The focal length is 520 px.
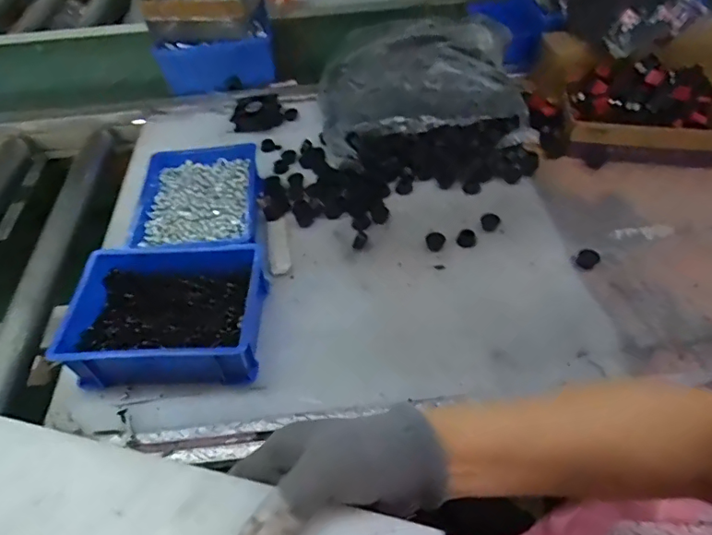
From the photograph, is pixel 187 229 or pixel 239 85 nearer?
pixel 187 229

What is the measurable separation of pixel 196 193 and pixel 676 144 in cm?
64.7

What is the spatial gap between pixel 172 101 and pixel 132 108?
0.282ft

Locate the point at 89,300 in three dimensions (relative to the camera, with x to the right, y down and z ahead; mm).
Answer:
(-289, 35, 562)

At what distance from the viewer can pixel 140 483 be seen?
291mm

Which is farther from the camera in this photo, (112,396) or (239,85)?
(239,85)

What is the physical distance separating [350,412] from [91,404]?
0.266 m

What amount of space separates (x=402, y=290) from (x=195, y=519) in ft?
1.215

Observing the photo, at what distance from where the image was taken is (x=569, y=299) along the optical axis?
0.584 meters

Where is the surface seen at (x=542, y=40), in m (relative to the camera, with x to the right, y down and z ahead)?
(0.288, -0.351, 0.800)

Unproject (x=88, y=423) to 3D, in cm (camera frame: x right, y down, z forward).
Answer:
(-26.7, 15.6, 51.7)

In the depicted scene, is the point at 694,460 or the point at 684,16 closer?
the point at 694,460

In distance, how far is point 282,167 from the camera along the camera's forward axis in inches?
29.47

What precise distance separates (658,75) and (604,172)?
14.5 centimetres

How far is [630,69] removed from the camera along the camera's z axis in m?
0.730

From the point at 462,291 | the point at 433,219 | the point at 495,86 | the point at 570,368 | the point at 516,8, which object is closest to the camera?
the point at 570,368

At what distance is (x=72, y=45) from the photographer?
3.357 feet

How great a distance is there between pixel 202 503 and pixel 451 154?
55.4cm

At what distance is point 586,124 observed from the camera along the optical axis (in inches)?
28.47

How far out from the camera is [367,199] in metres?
0.680

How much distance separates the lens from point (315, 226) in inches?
26.70

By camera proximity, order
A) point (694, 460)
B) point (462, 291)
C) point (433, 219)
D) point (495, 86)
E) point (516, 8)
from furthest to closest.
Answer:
1. point (516, 8)
2. point (495, 86)
3. point (433, 219)
4. point (462, 291)
5. point (694, 460)

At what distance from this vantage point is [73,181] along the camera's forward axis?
83.0 centimetres
